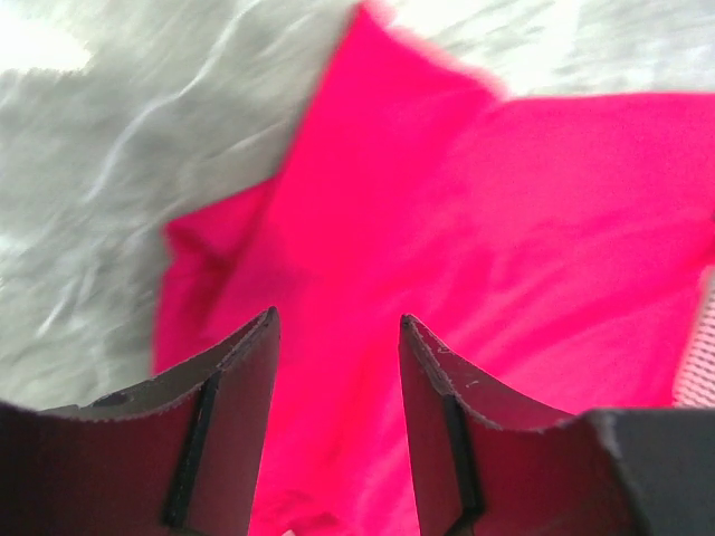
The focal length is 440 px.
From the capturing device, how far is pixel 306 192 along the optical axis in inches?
8.05

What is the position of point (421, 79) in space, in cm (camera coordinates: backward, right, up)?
(-22.1, 3.3, 9.7)

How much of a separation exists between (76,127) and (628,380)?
22.58 inches

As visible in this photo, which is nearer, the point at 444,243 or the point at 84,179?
the point at 84,179

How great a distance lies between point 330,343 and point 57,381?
0.405 feet

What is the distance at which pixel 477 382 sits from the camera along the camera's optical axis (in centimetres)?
8.8

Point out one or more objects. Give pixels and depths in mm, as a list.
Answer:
- red t-shirt [536, 223]: 313 mm

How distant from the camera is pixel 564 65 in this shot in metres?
0.285

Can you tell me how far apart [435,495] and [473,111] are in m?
0.216

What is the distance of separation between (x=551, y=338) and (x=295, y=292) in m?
0.259

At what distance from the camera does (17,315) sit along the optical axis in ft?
0.524

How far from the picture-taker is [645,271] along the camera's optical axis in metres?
0.437

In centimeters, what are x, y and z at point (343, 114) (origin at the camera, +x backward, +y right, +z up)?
(-20.4, -0.6, 7.3)

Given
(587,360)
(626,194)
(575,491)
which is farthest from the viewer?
(587,360)

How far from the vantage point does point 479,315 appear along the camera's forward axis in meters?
0.306

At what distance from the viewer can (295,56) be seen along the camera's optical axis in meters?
0.188

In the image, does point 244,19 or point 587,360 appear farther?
point 587,360

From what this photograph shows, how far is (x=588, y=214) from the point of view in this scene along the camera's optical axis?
1.140 ft
